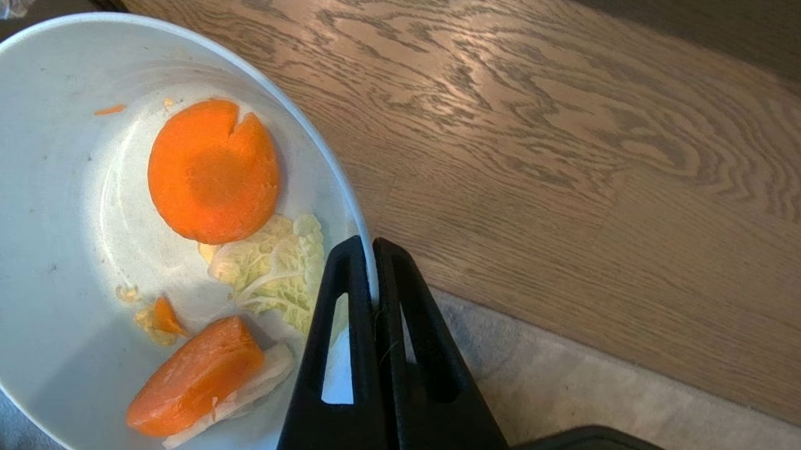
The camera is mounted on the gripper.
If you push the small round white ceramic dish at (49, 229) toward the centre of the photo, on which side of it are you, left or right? left
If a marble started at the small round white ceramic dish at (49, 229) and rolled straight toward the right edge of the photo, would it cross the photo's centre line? yes
